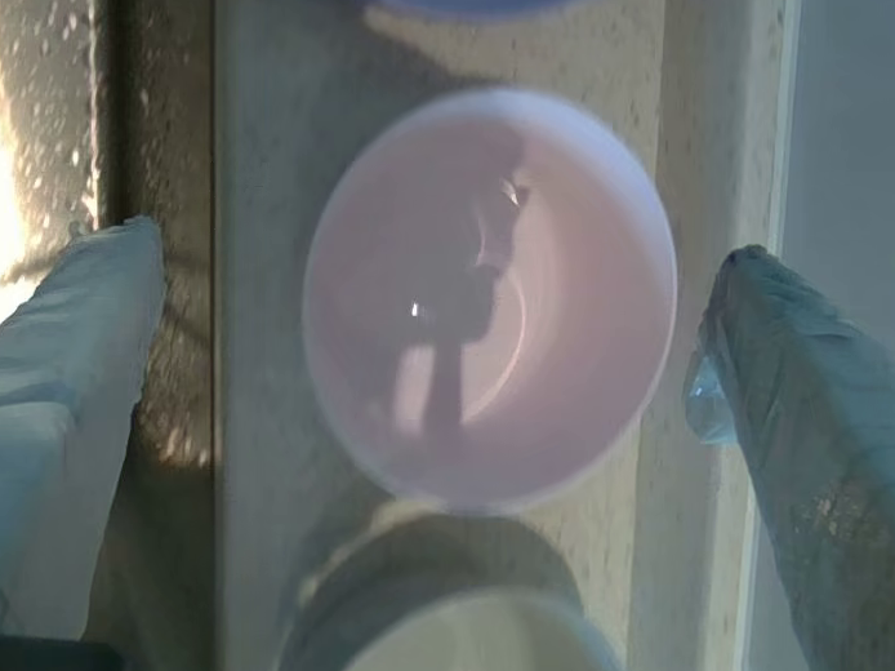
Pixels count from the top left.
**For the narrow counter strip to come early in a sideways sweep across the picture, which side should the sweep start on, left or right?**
Left.

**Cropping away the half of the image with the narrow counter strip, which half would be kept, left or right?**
Right.

